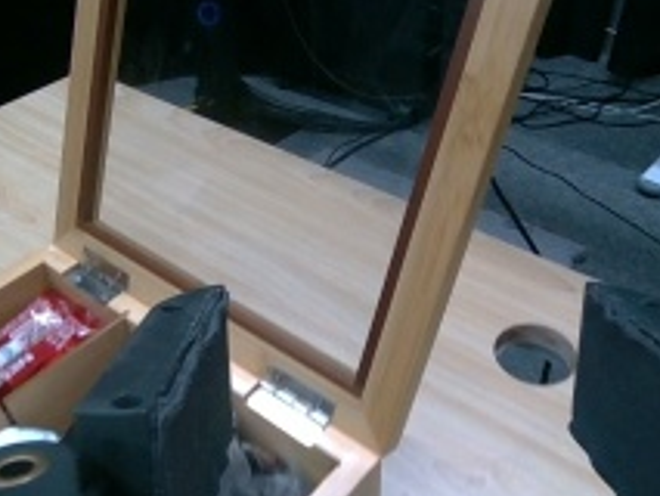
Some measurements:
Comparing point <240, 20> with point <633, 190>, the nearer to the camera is point <240, 20>.
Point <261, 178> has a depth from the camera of 306 mm.
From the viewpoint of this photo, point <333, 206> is 285 mm away.
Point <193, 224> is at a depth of 331 mm.
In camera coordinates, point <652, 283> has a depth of 1379 mm.
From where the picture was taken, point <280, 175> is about 300 mm away.
